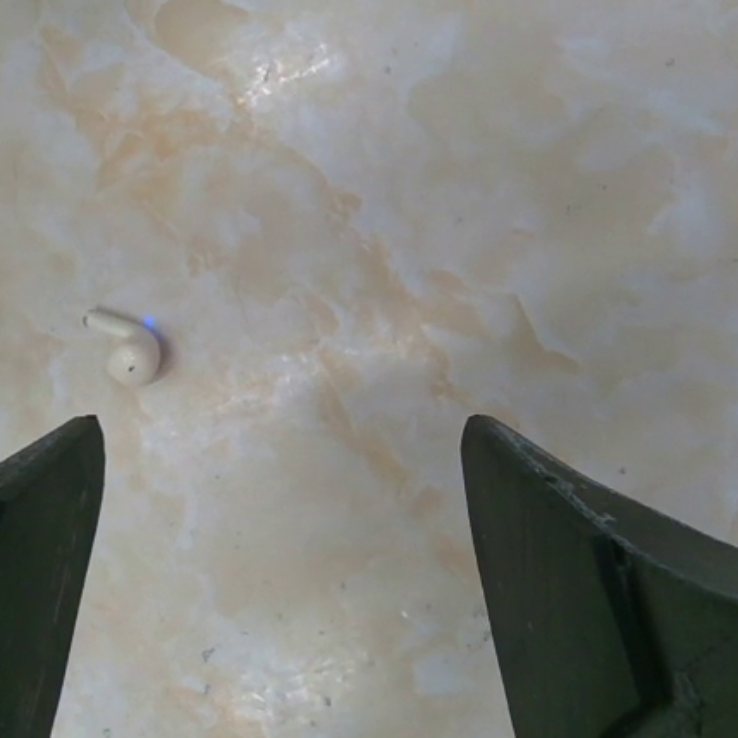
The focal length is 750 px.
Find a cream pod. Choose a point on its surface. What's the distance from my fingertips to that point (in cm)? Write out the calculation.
Where the fingertips would meet: at (283, 433), depth ≈ 14.9 cm
Cream pod: at (133, 363), depth ≈ 24.1 cm
Forward = object depth − fingertip depth = 24.1 − 14.9 = 9.2 cm
Right of the fingertips ≈ -5.1 cm
Down from the fingertips ≈ -1.0 cm
Straight-line distance = √(forward² + right² + down²) = √(9.2² + (-5.1)² + (-1.0)²) = 10.6 cm
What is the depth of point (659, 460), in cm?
20.8
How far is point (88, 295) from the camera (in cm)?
24.9
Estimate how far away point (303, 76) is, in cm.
23.4
